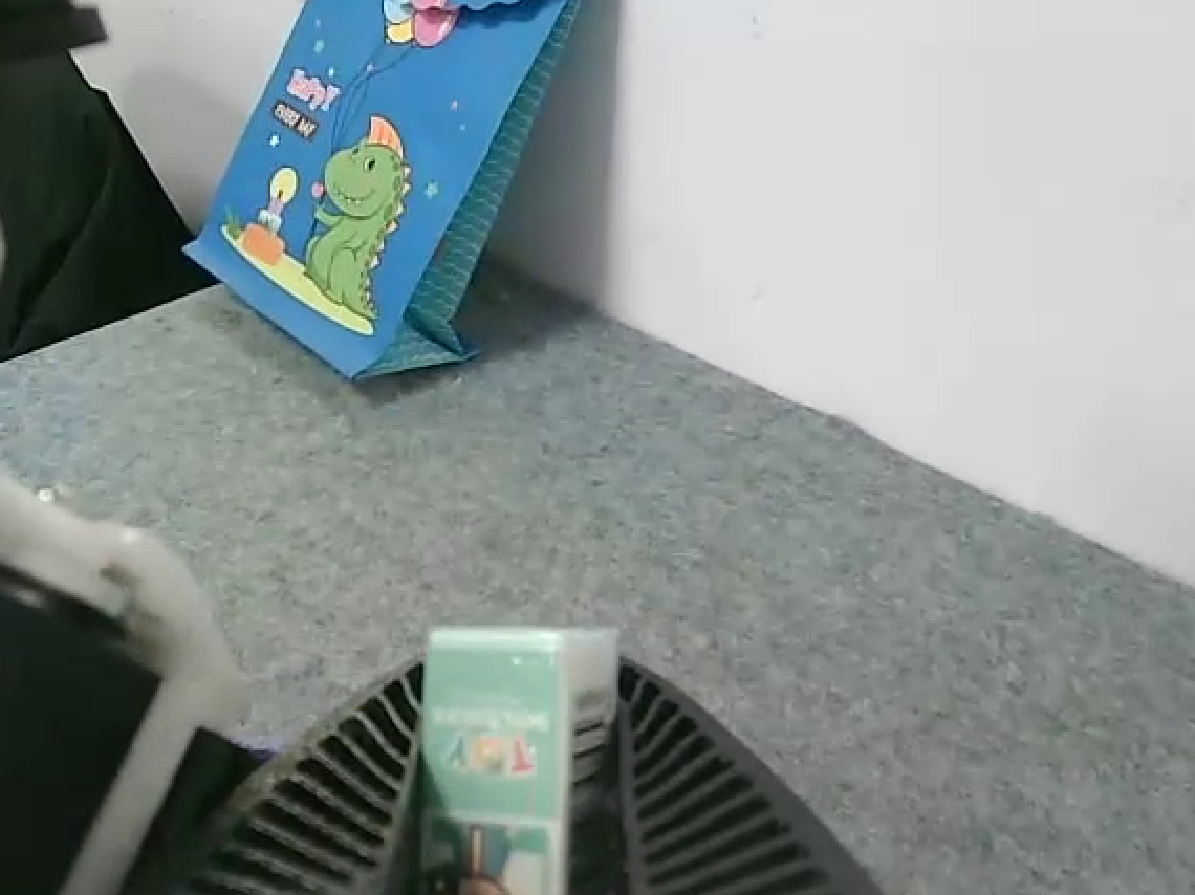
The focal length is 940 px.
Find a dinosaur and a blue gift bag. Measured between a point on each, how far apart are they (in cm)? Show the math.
Dinosaur: pixel (365, 181), depth ≈ 54.5 cm
Blue gift bag: pixel (384, 139), depth ≈ 53.9 cm
Gap in the image plane ≈ 2.5 cm
Depth gap = 54.5 - 53.9 = 0.6 cm
Distance = sqrt(gap in the image plane^2 + depth gap^2) = sqrt(2.5^2 + 0.6^2) = 2.6 cm
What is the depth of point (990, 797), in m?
0.320
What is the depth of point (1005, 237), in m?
0.402
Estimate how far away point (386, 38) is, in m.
0.542
